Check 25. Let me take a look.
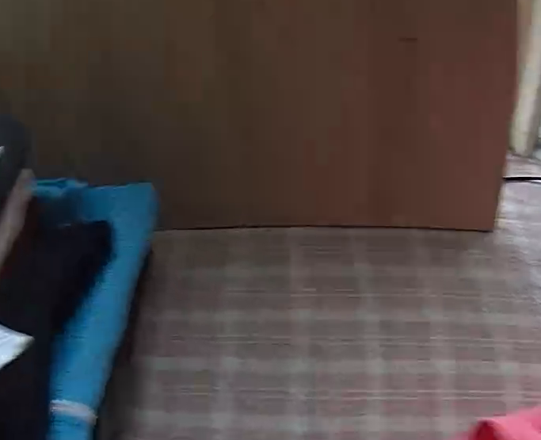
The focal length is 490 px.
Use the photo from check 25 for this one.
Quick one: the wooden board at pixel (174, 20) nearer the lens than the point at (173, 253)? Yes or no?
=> Yes.
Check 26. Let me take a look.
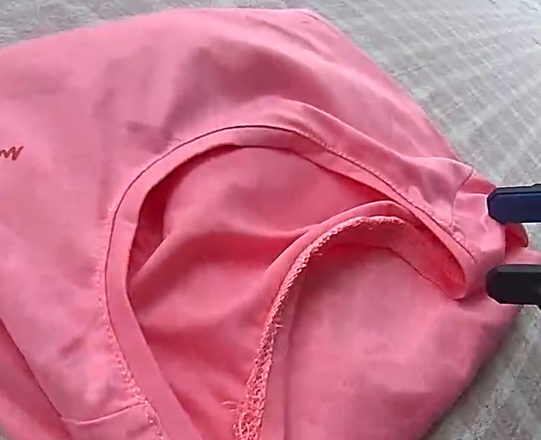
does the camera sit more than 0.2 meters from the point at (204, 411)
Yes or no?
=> No.
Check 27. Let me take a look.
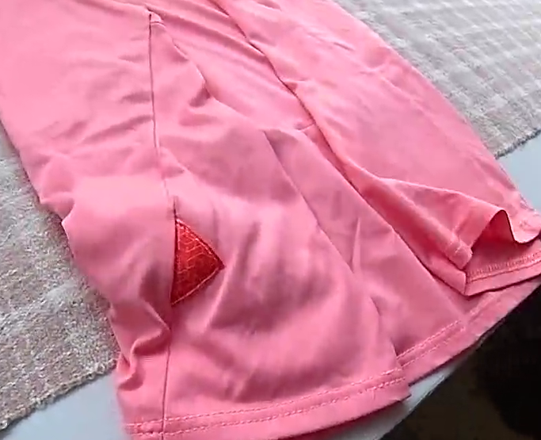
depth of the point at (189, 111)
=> 0.24 meters.
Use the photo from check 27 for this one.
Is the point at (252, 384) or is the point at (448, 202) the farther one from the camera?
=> The point at (448, 202).
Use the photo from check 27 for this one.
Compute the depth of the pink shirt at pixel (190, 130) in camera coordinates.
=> 0.23 meters.
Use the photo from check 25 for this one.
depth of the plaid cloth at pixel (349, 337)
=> 0.32 meters.
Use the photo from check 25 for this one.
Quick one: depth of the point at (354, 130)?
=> 0.36 meters.
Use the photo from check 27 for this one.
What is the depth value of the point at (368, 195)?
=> 0.25 meters.
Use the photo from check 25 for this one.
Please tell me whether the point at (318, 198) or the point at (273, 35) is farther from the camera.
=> The point at (318, 198).
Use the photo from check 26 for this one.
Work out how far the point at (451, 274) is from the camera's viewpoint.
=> 0.20 meters.
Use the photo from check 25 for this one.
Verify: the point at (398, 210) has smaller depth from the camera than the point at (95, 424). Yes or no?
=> No.
